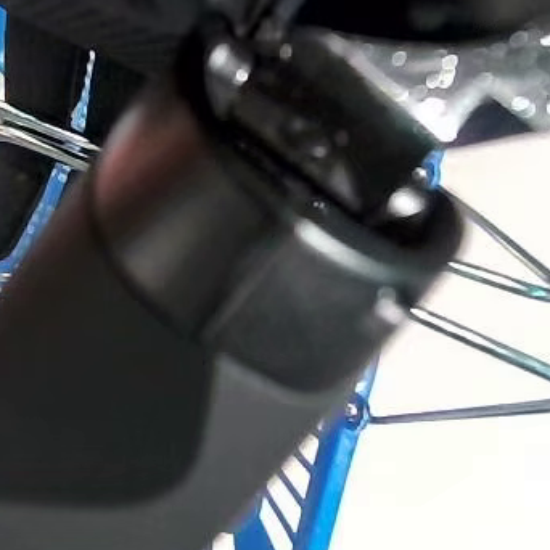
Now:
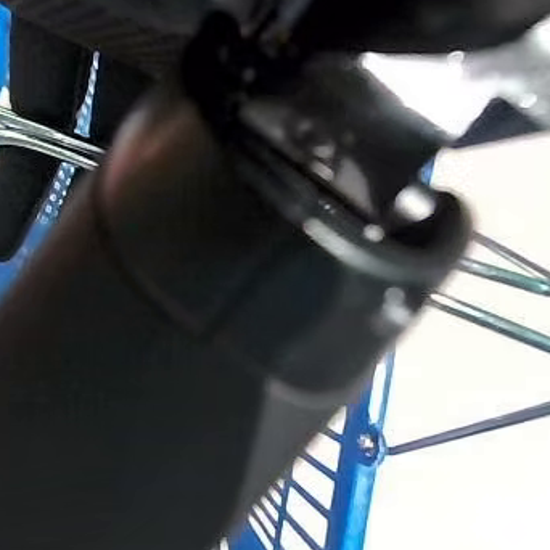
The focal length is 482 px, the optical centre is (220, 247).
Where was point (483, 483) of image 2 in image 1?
out of view
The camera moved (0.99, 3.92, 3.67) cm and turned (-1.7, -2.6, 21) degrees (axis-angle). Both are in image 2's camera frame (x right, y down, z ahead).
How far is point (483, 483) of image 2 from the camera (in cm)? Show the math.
Match in image 1: out of view, so can't triangulate
Depth by eye: about 65.2 cm
